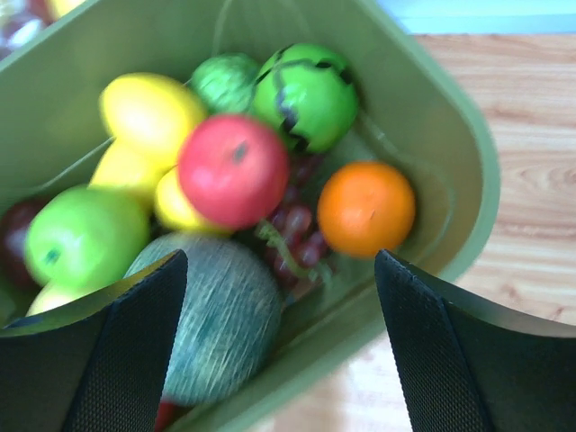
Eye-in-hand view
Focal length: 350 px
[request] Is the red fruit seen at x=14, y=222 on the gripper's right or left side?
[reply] Should be left.
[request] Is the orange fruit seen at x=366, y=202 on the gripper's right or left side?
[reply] Should be right.
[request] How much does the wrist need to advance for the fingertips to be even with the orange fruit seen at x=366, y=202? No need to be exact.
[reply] It's 9 centimetres.
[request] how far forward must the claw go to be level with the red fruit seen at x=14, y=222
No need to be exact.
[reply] It's 10 centimetres.
